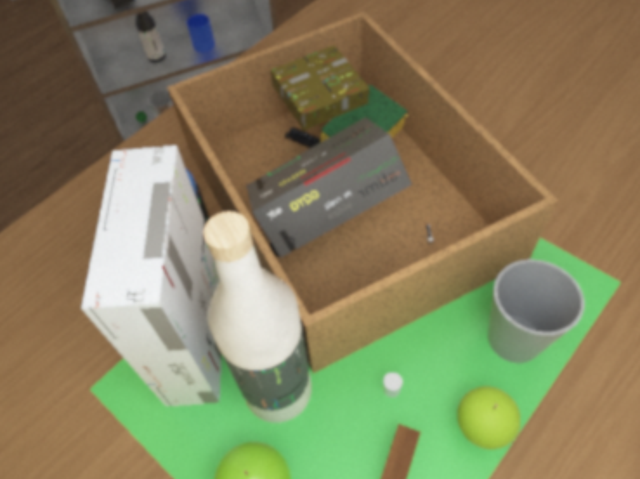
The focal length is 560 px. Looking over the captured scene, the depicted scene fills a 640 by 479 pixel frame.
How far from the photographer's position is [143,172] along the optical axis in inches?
19.59

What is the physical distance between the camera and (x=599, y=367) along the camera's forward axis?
0.615 meters

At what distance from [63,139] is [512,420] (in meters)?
1.846

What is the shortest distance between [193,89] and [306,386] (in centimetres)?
42.4

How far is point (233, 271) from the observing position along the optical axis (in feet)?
1.267

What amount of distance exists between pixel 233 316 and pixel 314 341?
0.155m

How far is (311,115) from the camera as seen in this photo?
2.345 feet

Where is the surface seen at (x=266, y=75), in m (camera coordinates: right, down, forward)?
(-0.077, -0.231, 0.793)

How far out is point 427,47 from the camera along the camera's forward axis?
94.4 cm

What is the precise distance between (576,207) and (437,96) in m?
0.234

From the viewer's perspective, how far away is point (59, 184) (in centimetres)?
181.5

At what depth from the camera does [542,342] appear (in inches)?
21.80

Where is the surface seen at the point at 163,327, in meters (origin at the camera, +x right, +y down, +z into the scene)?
(-0.129, 0.072, 0.454)

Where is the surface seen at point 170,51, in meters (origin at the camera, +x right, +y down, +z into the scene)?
(-0.478, -0.600, 1.789)

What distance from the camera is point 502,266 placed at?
2.172 feet

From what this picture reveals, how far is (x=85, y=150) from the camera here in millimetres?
1901

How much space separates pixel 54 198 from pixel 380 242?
47.1 cm
